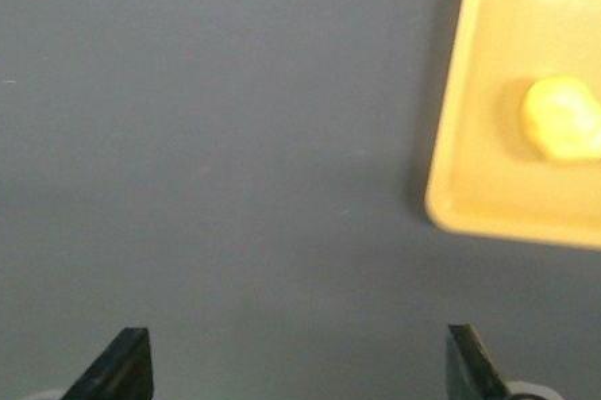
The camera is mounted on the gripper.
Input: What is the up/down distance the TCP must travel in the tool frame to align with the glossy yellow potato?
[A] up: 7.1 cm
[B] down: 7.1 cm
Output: [A] up: 7.1 cm
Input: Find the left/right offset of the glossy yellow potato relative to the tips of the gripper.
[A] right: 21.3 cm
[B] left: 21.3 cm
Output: [A] right: 21.3 cm
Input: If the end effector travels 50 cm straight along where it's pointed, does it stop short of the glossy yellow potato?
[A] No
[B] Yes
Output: [A] No
